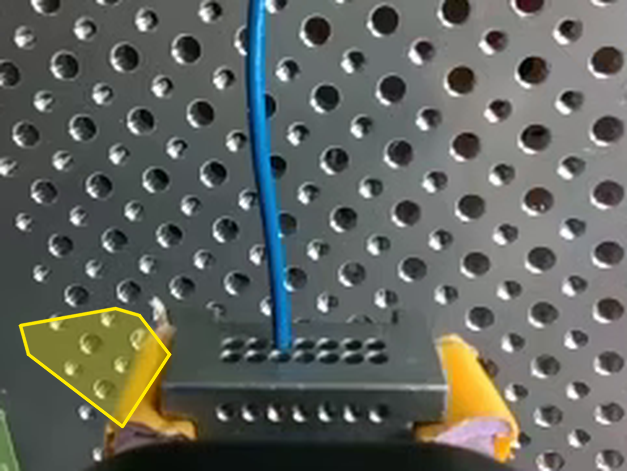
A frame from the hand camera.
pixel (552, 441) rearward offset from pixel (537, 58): 5.0 cm
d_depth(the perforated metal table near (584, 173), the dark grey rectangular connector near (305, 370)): 13.0 cm
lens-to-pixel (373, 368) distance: 11.0 cm
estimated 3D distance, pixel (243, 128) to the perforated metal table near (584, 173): 10.5 cm
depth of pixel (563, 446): 28.0 cm
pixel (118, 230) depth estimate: 27.0 cm
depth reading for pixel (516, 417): 27.7 cm
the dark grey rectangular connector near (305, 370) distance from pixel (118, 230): 17.5 cm
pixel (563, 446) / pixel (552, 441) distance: 0.4 cm
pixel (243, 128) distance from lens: 24.6 cm
